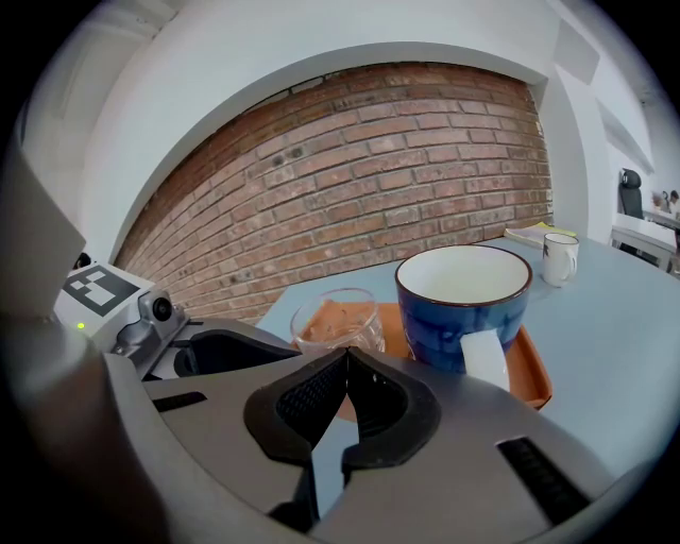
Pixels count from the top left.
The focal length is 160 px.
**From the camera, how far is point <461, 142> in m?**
0.377 m.

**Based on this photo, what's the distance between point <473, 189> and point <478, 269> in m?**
0.563 m.

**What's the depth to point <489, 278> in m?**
0.076 m.

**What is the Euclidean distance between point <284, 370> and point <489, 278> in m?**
0.121 m.

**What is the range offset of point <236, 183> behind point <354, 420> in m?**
0.335 m.

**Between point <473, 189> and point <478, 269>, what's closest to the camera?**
Point <478, 269>.

